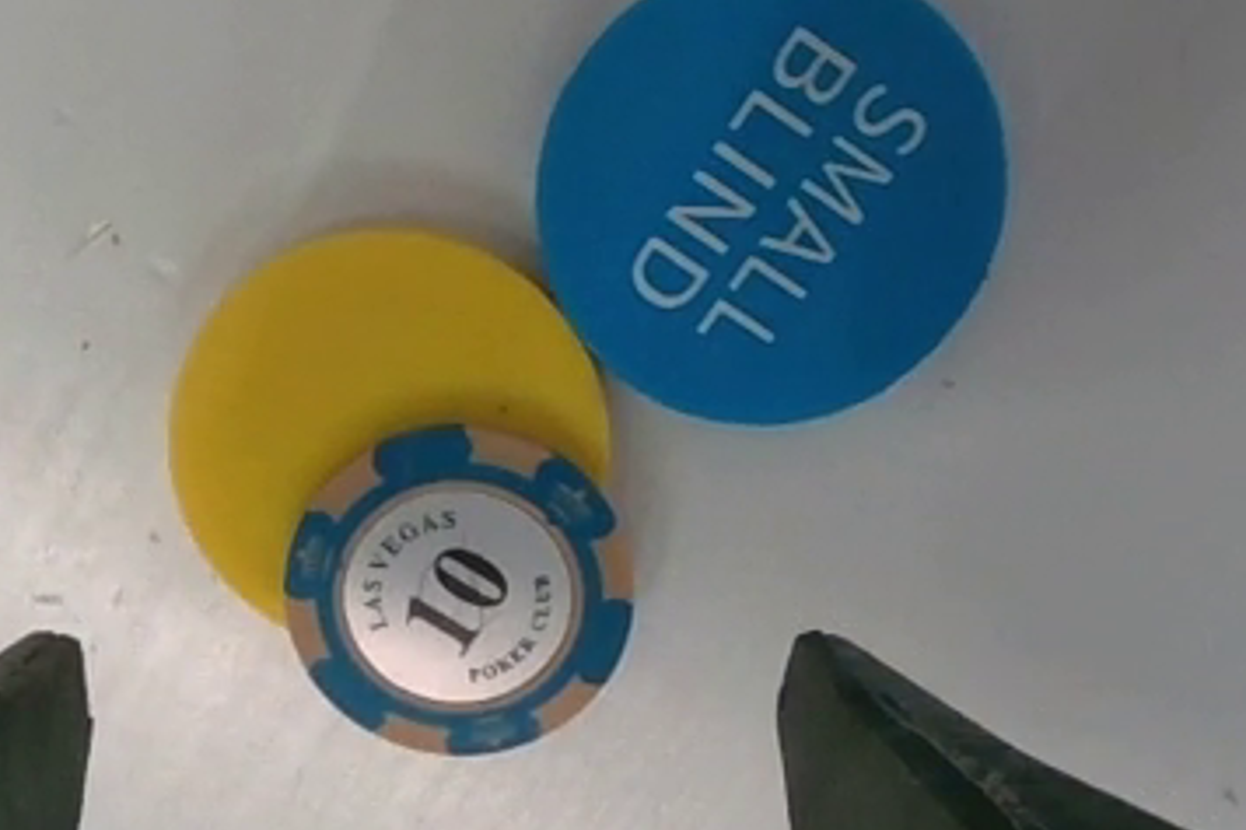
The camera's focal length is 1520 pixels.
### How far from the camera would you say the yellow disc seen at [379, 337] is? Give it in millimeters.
167 mm

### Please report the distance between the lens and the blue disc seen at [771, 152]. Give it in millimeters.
158 mm

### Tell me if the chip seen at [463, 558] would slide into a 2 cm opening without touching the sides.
nope

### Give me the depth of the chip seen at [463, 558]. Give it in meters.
0.170 m

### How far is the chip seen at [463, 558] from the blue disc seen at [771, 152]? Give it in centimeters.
5.5 cm

